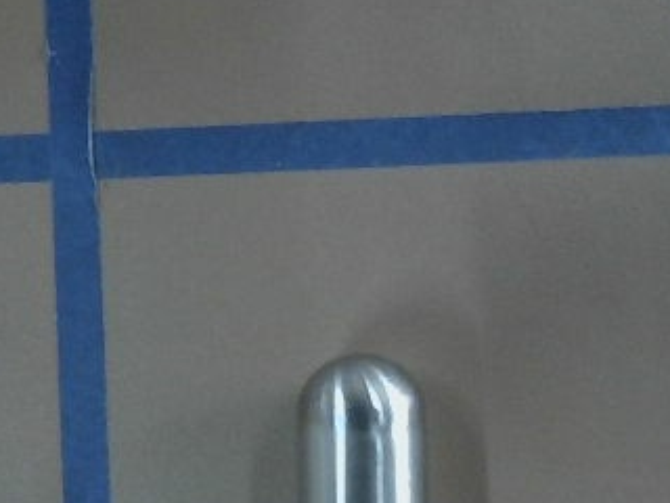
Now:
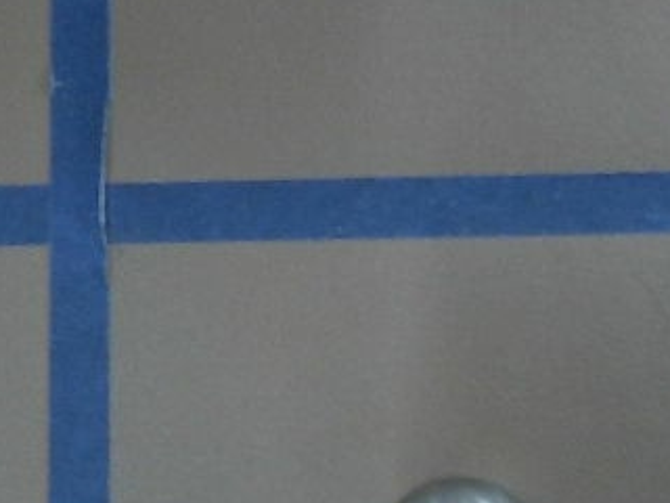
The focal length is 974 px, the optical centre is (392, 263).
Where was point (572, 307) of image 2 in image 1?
[462, 220]
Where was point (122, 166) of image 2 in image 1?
[106, 118]
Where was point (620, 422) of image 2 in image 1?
[501, 310]
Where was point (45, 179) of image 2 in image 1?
[45, 129]
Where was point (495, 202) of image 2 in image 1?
[400, 138]
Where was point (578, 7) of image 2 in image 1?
out of view
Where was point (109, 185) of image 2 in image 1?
[96, 133]
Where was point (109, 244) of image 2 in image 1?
[98, 179]
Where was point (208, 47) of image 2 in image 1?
[170, 20]
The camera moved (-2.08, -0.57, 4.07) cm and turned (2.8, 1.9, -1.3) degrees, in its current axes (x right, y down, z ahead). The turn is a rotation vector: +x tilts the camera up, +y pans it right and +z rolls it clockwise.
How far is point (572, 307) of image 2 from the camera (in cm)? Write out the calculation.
In image 1: (462, 220)
Lens distortion: small
Corrected for the turn = (462, 220) rotated by (-2.8, -1.9, 1.3) degrees = (430, 269)
Disparity in x = 430 - 572 = -142 px
Pixels from centre = 430 - 392 = 38 px
Depth = (focal length × move right - pixels from centre × move ahead) / disparity = (974 × (-2.08) - 38 × 4.07) / (-142) = (-2025.92 - 154.66) / (-142) = -2180.58 / (-142) = 15.4 cm
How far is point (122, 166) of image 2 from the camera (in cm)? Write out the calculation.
In image 1: (106, 118)
Lens distortion: small
Corrected for the turn = (106, 118) rotated by (-2.8, -1.9, 1.3) degrees = (75, 158)
Disparity in x = 75 - 122 = -47 px
Pixels from centre = 75 - 392 = -317 px
Depth = (focal length × move right - pixels from centre × move ahead) / disparity = (974 × (-2.08) - (-317) × 4.07) / (-47) = (-2025.92 - (-1290.19)) / (-47) = -735.73 / (-47) = 15.7 cm
